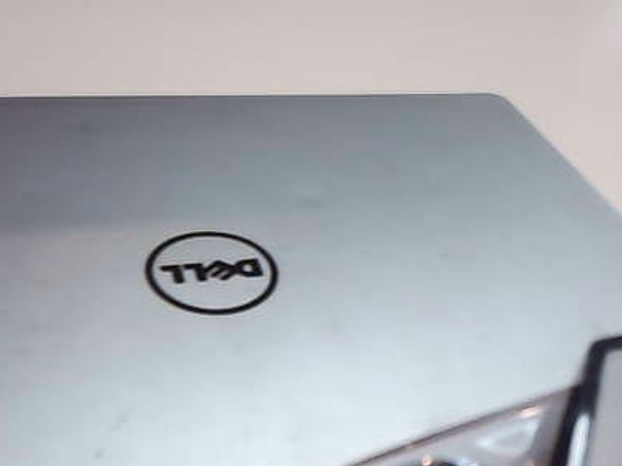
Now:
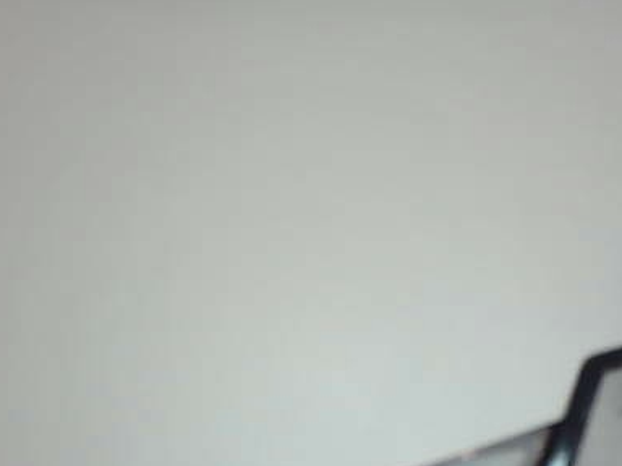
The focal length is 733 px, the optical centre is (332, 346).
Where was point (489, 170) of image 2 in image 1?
out of view
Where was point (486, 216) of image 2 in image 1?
out of view
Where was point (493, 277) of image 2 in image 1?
out of view
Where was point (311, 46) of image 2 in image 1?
out of view
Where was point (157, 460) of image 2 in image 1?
out of view
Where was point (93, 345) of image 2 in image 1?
out of view
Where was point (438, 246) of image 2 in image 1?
out of view
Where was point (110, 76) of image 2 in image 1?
out of view
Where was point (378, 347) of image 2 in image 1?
out of view
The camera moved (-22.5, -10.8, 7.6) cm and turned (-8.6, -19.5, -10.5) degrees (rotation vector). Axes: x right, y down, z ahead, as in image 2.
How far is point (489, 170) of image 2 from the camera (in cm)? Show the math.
In image 1: out of view, so can't triangulate
Estimated depth ≈ 25.1 cm
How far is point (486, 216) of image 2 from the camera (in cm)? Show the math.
In image 1: out of view, so can't triangulate
Estimated depth ≈ 23.8 cm
